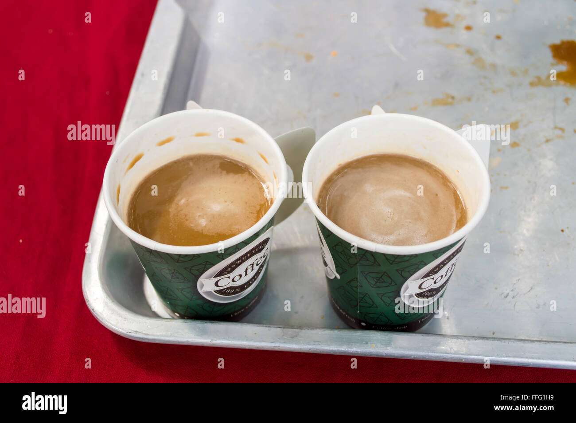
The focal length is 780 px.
> Please compare the point at (383, 212) and the white cup rim near (383, 246) and say which is nearer to the camera.
The white cup rim near (383, 246), by the look of it.
> Tell me the distance from the viewpoint to the point at (224, 194).
Close to 0.339 meters.
> Guess how far the point at (519, 192) is from the lens.
Roughly 0.386 meters from the viewpoint.
> how far away is the point at (559, 349) from the camera in this shot
Roughly 0.311 meters.
